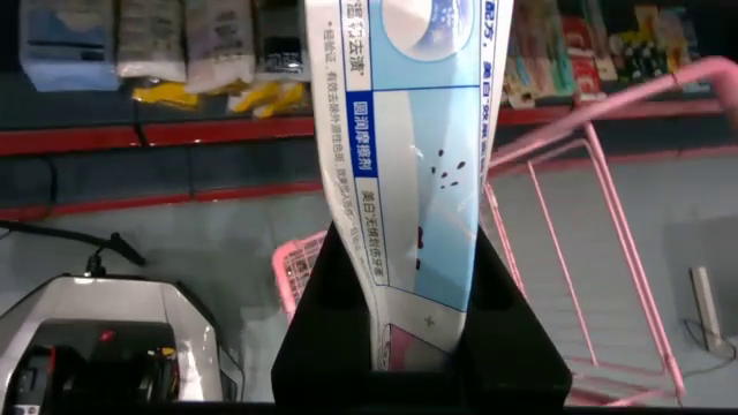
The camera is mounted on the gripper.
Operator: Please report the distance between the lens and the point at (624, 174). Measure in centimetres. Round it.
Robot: About 145 cm
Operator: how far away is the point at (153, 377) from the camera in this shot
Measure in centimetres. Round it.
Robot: About 81 cm
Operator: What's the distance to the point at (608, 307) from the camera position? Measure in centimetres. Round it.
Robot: About 141 cm
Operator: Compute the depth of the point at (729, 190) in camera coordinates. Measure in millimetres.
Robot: About 1573 mm
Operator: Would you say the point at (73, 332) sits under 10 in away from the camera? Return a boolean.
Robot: False
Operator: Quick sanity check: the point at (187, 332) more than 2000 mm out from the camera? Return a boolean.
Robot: False
